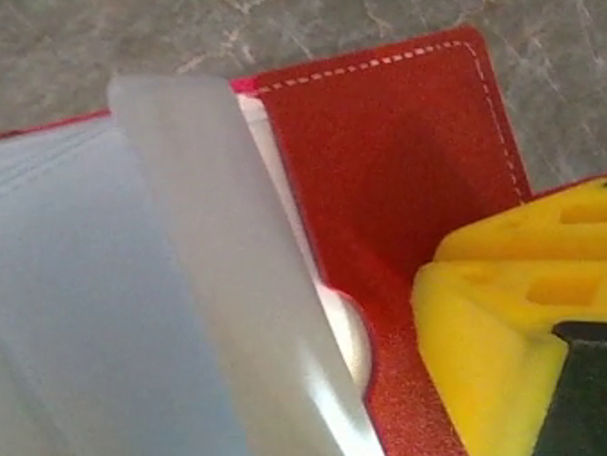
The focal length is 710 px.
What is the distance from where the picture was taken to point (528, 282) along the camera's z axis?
116 mm

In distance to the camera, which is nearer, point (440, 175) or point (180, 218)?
point (180, 218)

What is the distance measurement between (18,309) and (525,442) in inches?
3.00

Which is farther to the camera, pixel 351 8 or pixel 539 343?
pixel 351 8

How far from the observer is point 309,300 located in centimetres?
12.0

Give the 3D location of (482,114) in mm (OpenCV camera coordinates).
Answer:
(39, -25, 157)

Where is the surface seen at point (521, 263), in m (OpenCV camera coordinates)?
(0.037, 0.006, 0.122)

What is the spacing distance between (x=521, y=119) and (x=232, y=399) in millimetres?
107

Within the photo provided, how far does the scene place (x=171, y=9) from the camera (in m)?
0.13

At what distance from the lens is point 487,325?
111 mm

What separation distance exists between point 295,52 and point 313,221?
0.111 ft

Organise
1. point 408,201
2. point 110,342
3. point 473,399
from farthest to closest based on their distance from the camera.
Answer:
1. point 408,201
2. point 473,399
3. point 110,342

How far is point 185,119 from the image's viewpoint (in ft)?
0.38

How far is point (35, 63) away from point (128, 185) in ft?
0.09

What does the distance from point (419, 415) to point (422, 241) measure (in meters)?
0.04

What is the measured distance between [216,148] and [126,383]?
41 mm

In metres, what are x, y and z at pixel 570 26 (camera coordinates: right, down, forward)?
(0.070, -0.053, 0.190)

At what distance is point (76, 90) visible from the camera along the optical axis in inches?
4.51

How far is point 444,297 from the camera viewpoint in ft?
0.40

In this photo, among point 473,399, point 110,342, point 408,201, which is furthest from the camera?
point 408,201

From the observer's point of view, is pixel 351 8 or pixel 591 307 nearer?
pixel 591 307

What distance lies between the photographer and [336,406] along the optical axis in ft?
0.39

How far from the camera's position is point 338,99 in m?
0.14
